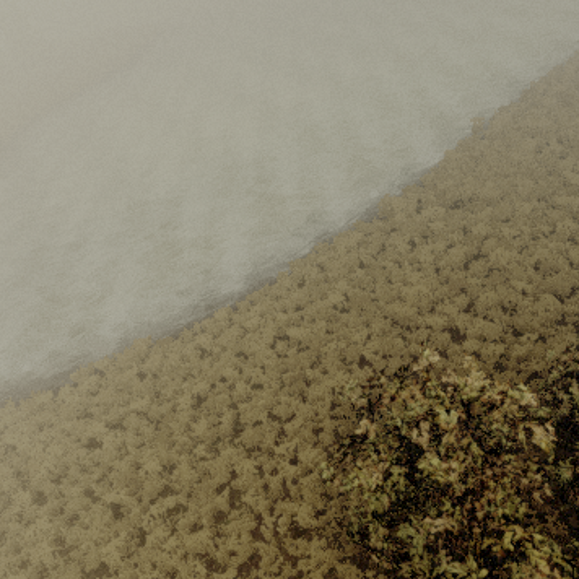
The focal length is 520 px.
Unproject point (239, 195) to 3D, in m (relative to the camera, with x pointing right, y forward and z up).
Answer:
(-2.35, 25.47, 4.53)

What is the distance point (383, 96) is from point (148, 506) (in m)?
26.6

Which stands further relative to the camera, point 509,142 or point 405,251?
point 509,142

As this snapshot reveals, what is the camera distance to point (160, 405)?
14.6 m

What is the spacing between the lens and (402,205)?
19941 millimetres

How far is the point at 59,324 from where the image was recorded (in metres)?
20.5

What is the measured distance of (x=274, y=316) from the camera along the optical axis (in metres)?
17.1

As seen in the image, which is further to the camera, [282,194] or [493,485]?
[282,194]

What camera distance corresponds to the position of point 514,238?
692 inches

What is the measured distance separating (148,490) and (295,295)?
296 inches

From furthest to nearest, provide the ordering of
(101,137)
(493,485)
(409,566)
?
(101,137) → (409,566) → (493,485)

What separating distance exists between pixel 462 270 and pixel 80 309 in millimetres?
14575

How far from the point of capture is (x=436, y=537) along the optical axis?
802 cm

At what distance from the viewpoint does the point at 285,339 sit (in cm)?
1643

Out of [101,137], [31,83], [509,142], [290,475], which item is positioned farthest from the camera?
[31,83]

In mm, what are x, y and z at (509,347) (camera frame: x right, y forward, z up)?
(5931, 13724, -1551)

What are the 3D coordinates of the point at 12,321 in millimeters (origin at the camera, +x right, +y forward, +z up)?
(-11122, 21328, -1291)

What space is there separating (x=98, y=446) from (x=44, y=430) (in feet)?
5.81

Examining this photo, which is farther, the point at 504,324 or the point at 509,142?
the point at 509,142

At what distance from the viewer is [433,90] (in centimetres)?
3019

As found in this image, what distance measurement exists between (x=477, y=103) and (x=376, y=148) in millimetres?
6170

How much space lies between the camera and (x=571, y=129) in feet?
70.7

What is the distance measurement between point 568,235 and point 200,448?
42.8 feet
